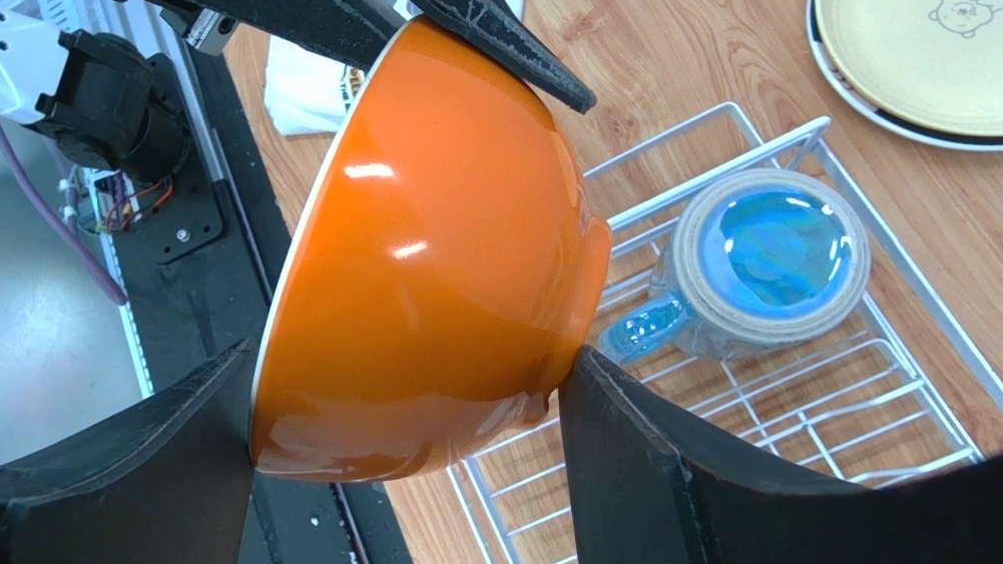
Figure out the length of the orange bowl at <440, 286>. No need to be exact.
90 mm
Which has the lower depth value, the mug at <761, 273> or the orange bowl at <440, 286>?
the orange bowl
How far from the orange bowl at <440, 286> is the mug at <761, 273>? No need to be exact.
242 mm
